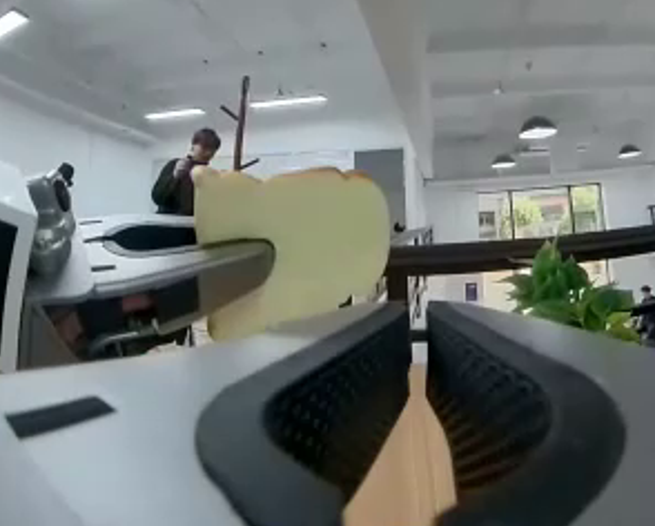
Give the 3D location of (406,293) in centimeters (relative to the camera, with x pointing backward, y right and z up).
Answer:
(-94.3, 21.2, -8.8)

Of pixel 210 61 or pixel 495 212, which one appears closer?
pixel 210 61

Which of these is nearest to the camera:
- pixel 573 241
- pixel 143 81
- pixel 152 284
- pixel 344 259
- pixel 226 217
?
pixel 152 284

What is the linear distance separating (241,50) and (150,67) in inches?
76.34

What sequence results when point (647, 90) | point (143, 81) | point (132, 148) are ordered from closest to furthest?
point (647, 90)
point (143, 81)
point (132, 148)

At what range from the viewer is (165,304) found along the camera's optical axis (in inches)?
6.23

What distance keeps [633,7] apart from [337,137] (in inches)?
198.61

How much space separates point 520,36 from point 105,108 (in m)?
7.24

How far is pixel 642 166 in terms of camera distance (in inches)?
203.71

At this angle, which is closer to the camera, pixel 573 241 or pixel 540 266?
pixel 540 266

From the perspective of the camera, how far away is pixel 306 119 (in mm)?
5766

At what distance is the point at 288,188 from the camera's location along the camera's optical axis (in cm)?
19.9

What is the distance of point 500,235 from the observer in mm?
6364

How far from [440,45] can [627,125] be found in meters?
5.12

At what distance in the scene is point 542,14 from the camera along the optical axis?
2.80 m

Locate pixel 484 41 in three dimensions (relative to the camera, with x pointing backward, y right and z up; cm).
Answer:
(-347.5, 203.5, 287.7)

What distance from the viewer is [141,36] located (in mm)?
4105

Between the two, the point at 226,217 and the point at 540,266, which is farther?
the point at 540,266

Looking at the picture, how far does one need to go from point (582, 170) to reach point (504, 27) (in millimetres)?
4019

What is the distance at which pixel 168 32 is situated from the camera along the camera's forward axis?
13.081 ft

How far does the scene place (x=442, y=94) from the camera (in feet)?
16.09

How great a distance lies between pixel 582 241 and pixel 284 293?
878mm

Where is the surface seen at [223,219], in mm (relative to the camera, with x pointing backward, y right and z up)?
(-194, -58, 22)
